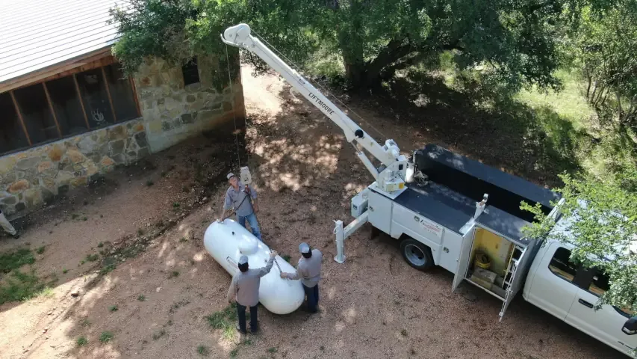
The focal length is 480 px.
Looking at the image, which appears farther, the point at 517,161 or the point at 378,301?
the point at 517,161

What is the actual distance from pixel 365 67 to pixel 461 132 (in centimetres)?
395

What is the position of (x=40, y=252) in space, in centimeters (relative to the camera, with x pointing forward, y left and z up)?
(1007, 583, -153)

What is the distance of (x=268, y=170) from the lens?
41.0 ft

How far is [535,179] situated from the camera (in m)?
12.6

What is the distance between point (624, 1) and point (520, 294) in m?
6.94

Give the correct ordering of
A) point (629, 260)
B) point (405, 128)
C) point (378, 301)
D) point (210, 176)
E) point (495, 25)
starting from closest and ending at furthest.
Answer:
point (629, 260)
point (378, 301)
point (495, 25)
point (210, 176)
point (405, 128)

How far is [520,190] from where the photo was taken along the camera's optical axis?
29.1 feet

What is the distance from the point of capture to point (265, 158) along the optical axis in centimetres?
1306

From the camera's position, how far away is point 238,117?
14484 millimetres

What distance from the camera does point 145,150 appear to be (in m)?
12.9

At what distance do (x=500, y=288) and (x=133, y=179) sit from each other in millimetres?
8997

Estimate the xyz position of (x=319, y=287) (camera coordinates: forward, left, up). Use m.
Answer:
(9.02, -0.03, -2.03)

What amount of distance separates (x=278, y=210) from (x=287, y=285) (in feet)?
10.6

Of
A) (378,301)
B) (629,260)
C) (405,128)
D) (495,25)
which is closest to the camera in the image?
(629,260)

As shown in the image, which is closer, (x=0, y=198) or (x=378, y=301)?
(x=378, y=301)

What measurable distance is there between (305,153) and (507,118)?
6.77 metres

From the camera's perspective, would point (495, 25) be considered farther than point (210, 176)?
No

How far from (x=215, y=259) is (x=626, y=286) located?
21.9ft

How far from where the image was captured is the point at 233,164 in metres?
12.8

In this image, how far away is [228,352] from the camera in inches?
308

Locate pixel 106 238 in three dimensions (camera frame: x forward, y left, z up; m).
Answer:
(10.43, 4.61, -1.29)

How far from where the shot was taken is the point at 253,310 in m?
7.86
